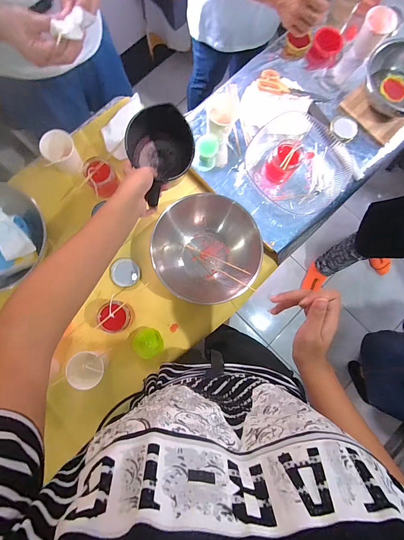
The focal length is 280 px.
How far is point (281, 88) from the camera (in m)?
0.721
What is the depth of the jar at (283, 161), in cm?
65.6
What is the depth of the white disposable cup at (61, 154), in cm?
67.5
